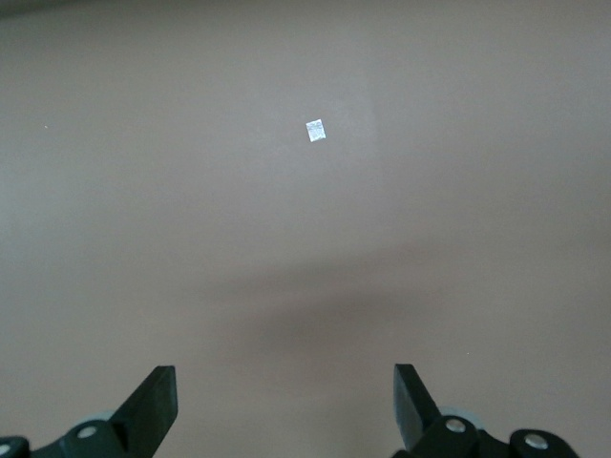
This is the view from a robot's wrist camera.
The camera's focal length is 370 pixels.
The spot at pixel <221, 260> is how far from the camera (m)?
Its depth is about 0.597 m.
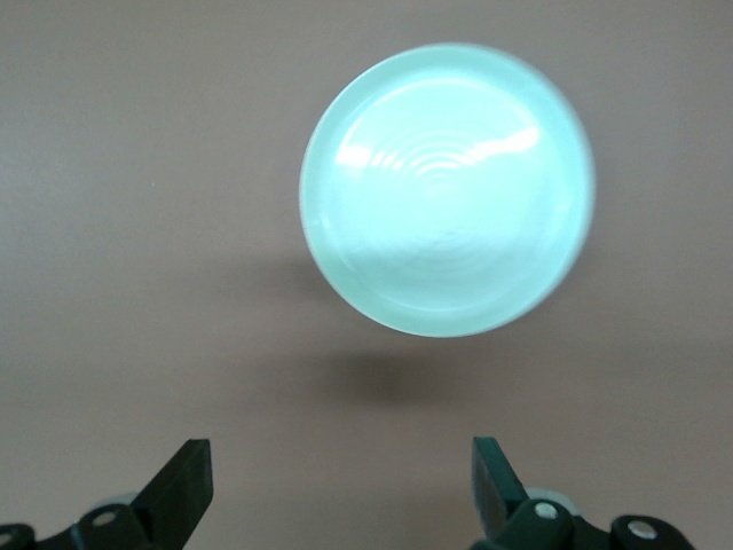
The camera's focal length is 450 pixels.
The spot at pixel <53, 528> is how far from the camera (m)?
Its depth is about 0.384 m.
